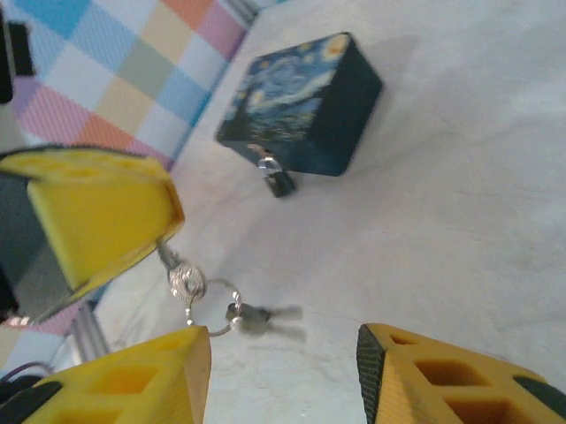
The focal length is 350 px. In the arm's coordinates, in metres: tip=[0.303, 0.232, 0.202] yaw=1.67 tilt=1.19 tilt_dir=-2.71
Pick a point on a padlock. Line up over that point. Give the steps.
Padlock: at (278, 180)
Where the gripper would land: (480, 405)
Offset right in the picture ~ -0.137 m
Offset up in the picture ~ 0.240 m
Picture right, in the arm's axes = (cos(yaw), sin(yaw)) = (cos(1.67), sin(1.67)) = (-0.099, 0.995)
Picture up, in the arm's axes = (-sin(yaw), cos(yaw)) = (-0.995, -0.099)
Move = offset right * picture right + offset up * picture up = -0.137 * (-0.099, 0.995) + 0.240 * (-0.995, -0.099) = (-0.225, -0.160) m
Goal = tip + move = (0.303, 0.232) + (-0.225, -0.160) = (0.078, 0.072) m
Distance to move = sqrt((-0.225)**2 + (-0.160)**2) = 0.276 m
Lined up to begin with (within 0.02 m)? 0.276 >= 0.02, so no
